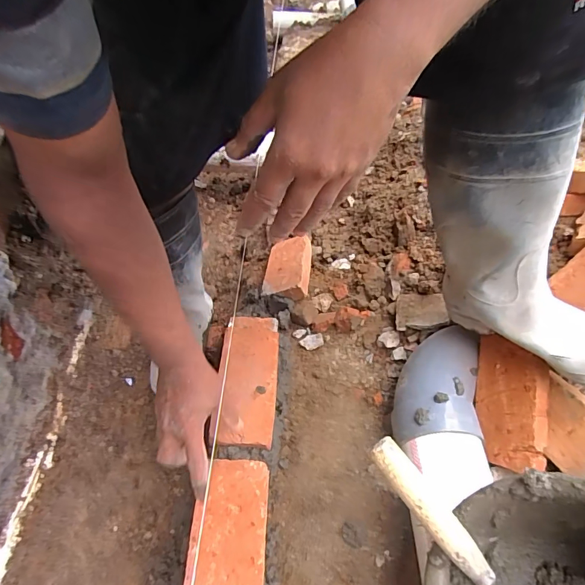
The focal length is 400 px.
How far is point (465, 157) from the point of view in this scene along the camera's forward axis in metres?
0.442

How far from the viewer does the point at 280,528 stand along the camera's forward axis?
597mm

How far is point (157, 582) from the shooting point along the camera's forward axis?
0.622 metres

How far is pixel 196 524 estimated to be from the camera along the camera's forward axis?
49.9cm

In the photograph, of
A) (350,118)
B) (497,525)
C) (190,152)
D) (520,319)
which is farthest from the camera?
(190,152)

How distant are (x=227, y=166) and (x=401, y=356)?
758 mm

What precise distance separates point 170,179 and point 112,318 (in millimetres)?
468

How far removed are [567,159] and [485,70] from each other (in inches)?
4.99

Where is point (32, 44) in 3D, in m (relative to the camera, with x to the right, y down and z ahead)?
(-0.143, -0.136, 0.223)

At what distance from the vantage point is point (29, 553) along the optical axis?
0.667 m

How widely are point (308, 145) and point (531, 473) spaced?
342mm

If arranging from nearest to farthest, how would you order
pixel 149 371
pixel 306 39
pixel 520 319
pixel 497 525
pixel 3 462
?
pixel 497 525 → pixel 520 319 → pixel 3 462 → pixel 149 371 → pixel 306 39

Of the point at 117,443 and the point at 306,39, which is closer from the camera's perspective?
the point at 117,443

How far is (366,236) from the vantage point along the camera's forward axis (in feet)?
2.997

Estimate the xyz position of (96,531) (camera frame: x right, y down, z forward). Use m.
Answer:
(-0.331, 0.403, 0.682)

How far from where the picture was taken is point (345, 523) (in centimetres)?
58.7

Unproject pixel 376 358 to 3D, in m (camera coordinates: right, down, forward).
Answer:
(0.158, 0.124, 0.763)

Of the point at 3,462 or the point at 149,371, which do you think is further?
the point at 149,371

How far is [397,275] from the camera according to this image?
819mm

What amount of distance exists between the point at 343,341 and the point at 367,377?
9.1cm

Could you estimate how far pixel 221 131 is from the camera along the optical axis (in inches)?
25.42

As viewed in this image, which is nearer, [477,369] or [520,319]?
[520,319]

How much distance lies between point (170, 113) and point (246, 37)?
16.0cm
